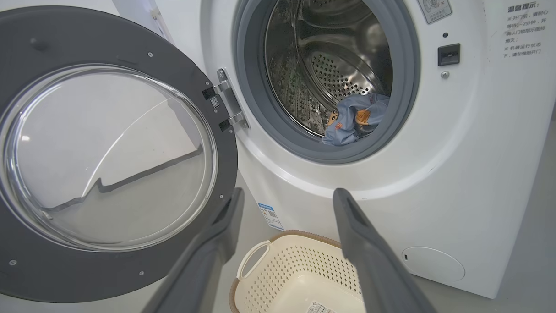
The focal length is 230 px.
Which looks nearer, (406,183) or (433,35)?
(433,35)

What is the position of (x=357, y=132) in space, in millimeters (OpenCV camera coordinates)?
(151, -45, 419)

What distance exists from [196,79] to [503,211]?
50.2 cm

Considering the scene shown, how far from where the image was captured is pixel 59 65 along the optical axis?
0.30 meters

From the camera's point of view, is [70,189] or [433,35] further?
[70,189]

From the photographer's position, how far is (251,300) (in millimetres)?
466

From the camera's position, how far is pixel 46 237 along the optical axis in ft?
0.94

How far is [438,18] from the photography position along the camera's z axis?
0.715 ft

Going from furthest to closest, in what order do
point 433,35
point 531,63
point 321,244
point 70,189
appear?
point 321,244, point 70,189, point 433,35, point 531,63

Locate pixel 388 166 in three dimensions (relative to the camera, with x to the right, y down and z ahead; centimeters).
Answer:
(17.6, 1.5, 34.9)

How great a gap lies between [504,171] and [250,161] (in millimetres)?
461

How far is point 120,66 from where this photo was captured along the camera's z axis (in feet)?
1.13

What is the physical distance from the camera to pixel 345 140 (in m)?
0.43

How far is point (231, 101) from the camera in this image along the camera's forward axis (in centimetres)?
46.9

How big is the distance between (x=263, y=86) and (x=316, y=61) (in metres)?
0.22

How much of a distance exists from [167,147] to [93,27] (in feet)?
0.67

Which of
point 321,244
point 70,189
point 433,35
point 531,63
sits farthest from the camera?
point 321,244

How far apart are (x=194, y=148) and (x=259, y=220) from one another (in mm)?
438

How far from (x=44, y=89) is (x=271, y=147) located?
37.4cm

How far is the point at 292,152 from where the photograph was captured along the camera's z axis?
1.531 ft

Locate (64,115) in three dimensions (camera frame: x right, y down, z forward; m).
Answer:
(-0.304, -0.059, 0.313)

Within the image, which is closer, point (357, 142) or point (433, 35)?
point (433, 35)

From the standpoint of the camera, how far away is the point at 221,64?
43.8cm
